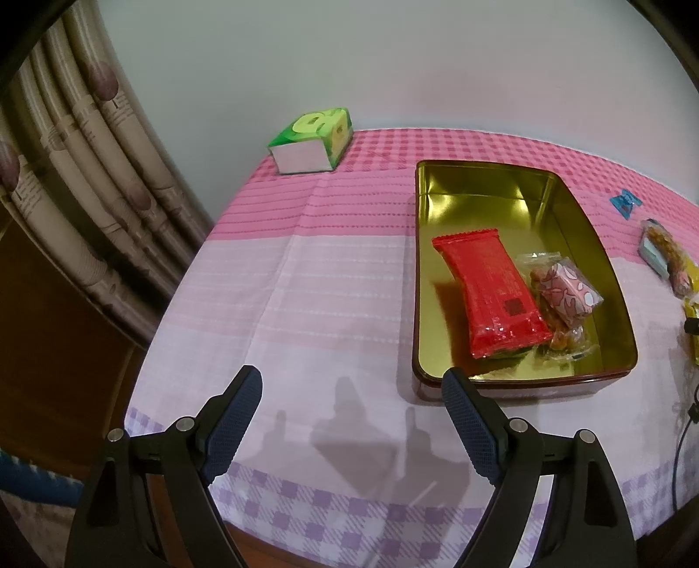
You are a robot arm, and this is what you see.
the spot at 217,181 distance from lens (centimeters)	62
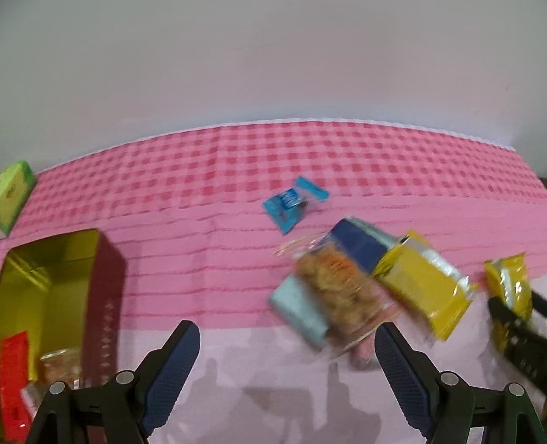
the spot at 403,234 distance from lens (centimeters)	25
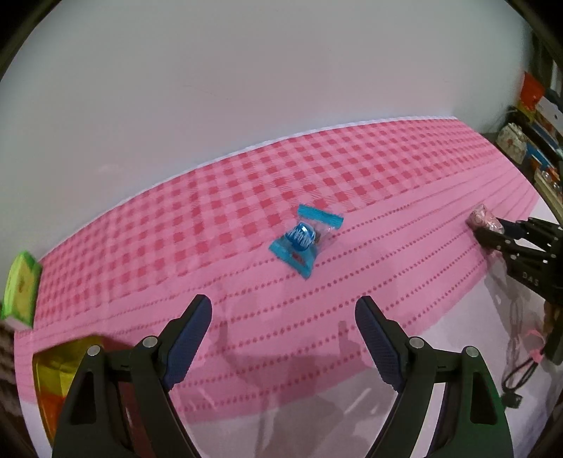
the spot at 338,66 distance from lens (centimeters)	24
